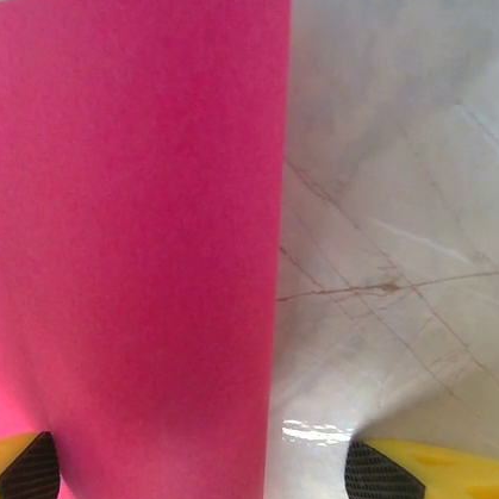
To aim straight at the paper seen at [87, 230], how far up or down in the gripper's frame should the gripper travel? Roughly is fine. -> up 5 cm
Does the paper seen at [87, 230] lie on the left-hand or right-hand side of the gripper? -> left
